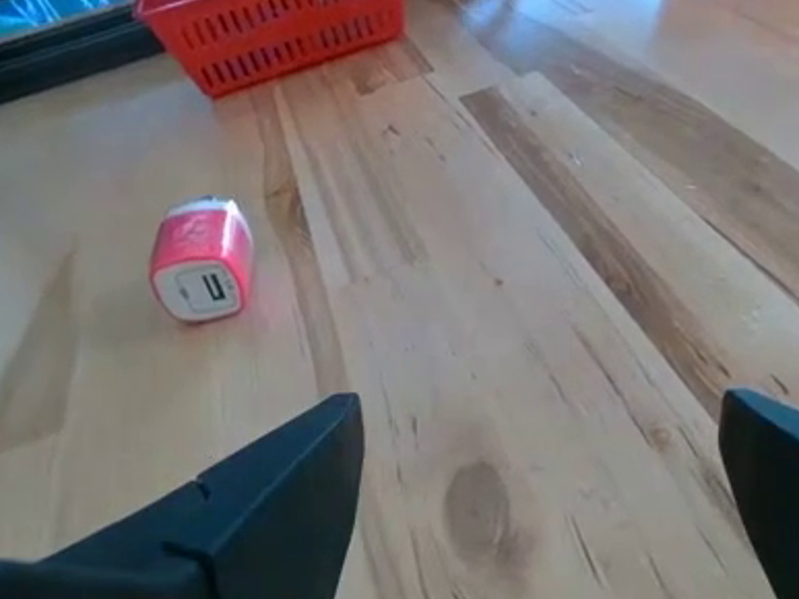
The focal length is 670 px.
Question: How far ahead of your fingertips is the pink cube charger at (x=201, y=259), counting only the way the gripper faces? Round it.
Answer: 0.12 m from the fingertips.

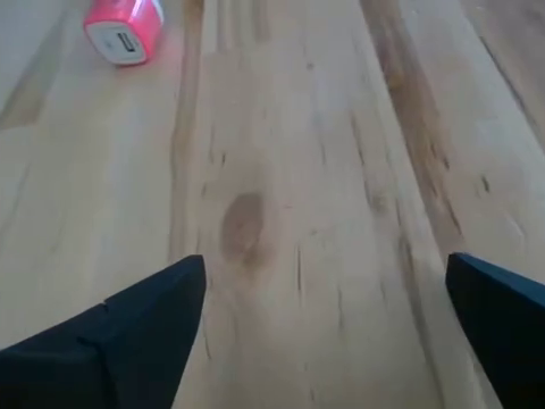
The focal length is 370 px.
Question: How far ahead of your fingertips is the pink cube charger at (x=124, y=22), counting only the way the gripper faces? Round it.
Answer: 0.11 m from the fingertips.

